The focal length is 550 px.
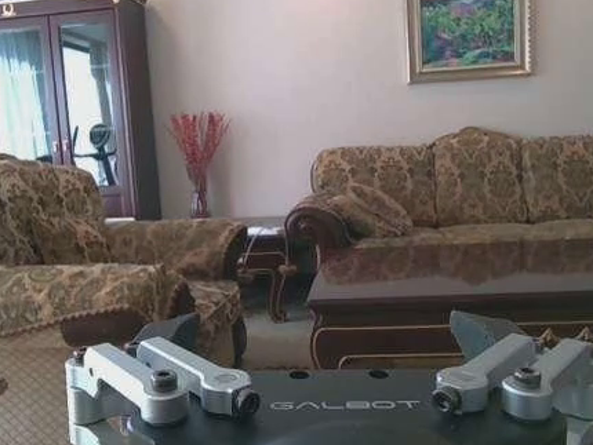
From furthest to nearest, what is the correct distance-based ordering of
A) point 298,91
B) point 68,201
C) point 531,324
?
point 298,91, point 68,201, point 531,324

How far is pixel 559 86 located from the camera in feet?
11.40

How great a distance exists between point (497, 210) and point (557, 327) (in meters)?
1.75

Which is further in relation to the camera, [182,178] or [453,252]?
[182,178]

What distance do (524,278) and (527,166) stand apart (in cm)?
175.9

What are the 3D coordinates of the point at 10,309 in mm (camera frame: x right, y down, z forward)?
(-765, 232, 1459)

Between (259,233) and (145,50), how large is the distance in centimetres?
167.1

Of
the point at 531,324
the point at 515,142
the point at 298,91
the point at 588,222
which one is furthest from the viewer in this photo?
the point at 298,91

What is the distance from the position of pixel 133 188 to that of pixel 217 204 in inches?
24.26

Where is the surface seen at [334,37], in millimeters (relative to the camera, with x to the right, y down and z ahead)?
(255, -1243, 3600)

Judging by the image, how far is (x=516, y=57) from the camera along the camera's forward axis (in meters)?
3.48

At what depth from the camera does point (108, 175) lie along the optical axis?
3538mm

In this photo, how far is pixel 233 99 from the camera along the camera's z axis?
373.6 centimetres

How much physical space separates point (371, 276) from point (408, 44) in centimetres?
215.5

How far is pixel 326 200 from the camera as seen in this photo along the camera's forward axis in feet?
9.99

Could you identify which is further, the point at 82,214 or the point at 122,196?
the point at 122,196

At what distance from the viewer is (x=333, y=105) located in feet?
12.02

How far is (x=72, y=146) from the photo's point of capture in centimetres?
351.9

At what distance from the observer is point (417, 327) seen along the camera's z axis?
1698 millimetres

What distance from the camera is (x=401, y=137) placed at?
11.936 feet

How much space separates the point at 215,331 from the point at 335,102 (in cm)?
220.6

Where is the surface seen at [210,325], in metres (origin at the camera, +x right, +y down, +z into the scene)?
(-0.285, 0.341, 1.815)

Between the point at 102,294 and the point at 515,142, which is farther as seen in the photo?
the point at 515,142
